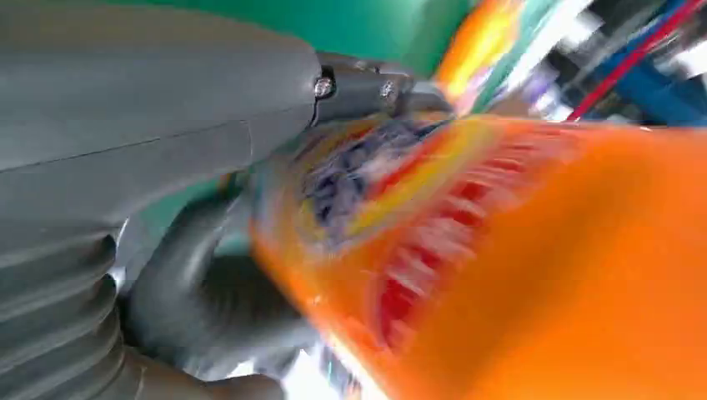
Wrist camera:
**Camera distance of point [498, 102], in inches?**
It's about 34.3 in away.

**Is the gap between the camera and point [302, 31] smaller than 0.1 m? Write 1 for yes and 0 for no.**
0

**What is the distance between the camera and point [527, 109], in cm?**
Roughly 91.7 cm.

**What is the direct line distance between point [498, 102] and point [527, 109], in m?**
That's roughly 0.104 m.

